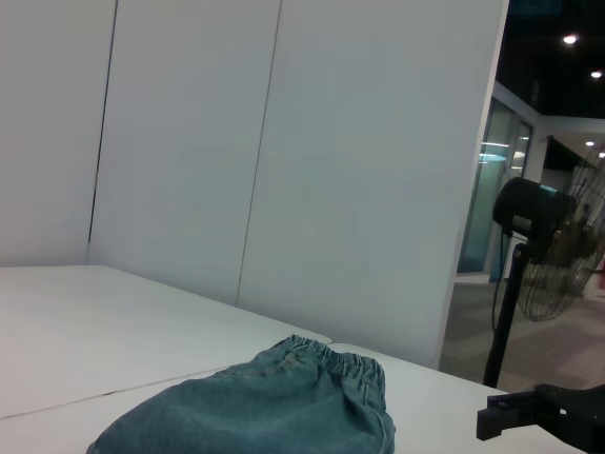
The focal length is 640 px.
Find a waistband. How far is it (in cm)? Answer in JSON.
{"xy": [350, 366], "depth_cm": 62.7}
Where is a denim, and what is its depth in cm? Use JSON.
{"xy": [290, 427], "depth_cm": 50.9}
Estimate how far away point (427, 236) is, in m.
1.050
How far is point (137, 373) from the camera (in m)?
0.739
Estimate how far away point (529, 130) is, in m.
6.209
